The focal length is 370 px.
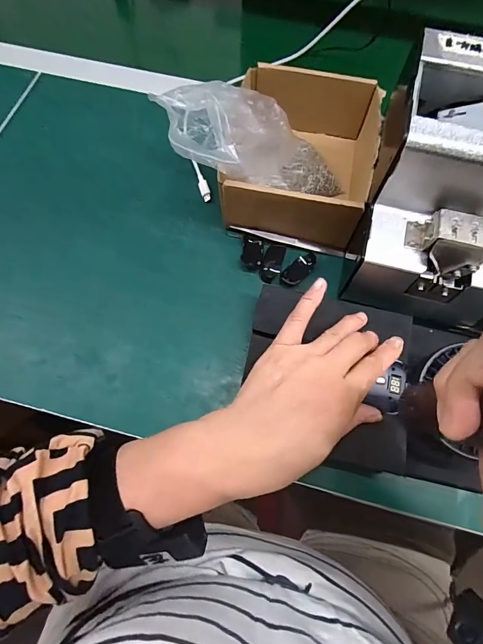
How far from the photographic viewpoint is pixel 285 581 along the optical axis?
12.28 inches

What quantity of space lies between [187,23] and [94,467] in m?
1.464

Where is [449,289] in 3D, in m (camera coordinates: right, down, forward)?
(0.170, -0.027, 0.300)

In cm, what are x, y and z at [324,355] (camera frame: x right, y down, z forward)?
(5.9, 2.4, 26.3)

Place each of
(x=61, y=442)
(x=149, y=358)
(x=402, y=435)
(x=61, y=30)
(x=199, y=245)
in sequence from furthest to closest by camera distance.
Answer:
(x=61, y=30)
(x=199, y=245)
(x=149, y=358)
(x=402, y=435)
(x=61, y=442)

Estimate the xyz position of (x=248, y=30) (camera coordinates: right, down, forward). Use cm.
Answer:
(1.5, -59.0, 74.8)

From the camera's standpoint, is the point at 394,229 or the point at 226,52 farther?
the point at 226,52

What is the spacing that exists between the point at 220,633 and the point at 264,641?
0.099ft

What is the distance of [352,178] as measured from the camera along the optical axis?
16.62 inches

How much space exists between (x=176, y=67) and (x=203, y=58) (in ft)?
0.349

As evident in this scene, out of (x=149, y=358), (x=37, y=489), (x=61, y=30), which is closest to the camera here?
(x=37, y=489)

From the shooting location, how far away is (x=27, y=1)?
0.898 meters

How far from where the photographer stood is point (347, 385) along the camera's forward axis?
0.250 m

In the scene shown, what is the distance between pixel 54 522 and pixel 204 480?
87 mm

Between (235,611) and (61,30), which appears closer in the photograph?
(235,611)

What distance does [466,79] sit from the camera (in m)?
0.281

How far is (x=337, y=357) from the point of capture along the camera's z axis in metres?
0.265

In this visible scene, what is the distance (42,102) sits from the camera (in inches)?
19.31

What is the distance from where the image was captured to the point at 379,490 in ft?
1.172

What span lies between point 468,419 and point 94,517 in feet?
0.677

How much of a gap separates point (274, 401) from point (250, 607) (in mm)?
156

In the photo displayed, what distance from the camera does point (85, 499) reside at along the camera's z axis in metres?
0.220
